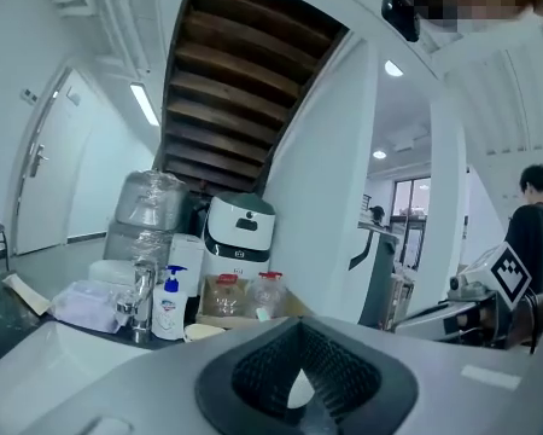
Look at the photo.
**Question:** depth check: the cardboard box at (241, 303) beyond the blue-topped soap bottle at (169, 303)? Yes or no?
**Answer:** yes

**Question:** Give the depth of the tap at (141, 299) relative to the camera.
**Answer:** Looks like 0.36 meters.

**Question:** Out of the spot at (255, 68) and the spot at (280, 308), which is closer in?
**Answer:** It looks like the spot at (280, 308) is nearer.

